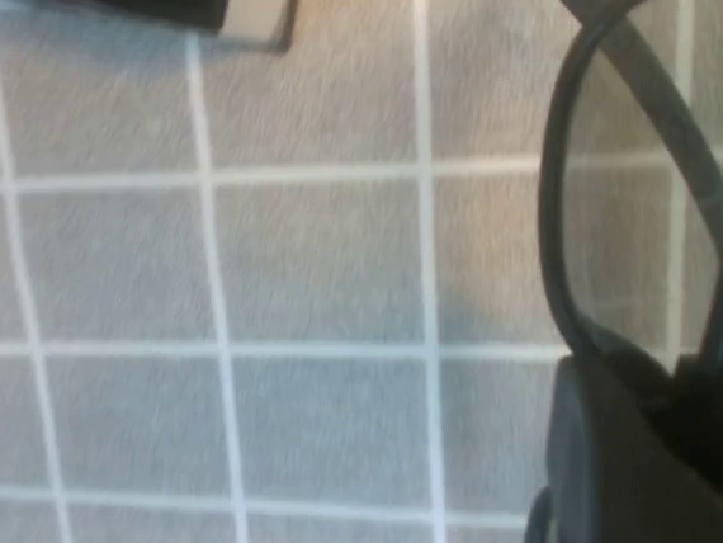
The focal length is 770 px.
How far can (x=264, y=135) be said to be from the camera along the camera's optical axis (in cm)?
15.9

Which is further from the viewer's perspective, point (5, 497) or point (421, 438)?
point (5, 497)

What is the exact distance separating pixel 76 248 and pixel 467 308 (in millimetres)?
90

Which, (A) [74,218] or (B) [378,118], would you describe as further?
(A) [74,218]

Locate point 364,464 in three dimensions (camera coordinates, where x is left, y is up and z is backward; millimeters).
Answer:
(-1, -43, -171)

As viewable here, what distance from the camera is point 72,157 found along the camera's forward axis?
17.2 centimetres

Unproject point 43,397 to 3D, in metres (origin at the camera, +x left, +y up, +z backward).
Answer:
(0.078, -0.031, -0.189)

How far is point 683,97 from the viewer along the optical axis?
137 mm

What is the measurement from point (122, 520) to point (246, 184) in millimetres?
91

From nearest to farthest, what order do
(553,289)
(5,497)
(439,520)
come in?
(553,289) → (439,520) → (5,497)

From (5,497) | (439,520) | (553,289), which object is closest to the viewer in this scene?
(553,289)

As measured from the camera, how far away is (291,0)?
0.483ft

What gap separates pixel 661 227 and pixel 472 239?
35mm

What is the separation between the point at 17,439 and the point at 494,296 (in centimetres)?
12.5

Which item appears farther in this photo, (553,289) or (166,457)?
(166,457)

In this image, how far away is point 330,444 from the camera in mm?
172

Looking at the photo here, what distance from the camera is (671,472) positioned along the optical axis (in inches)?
3.51

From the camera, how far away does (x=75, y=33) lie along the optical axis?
16.4 centimetres

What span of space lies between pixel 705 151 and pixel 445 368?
0.064 metres

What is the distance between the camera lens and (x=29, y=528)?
0.647 feet

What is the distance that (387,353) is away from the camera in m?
0.164

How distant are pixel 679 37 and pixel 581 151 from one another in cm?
2.5

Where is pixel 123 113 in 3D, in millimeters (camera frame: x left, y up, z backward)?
(51, 34, -166)
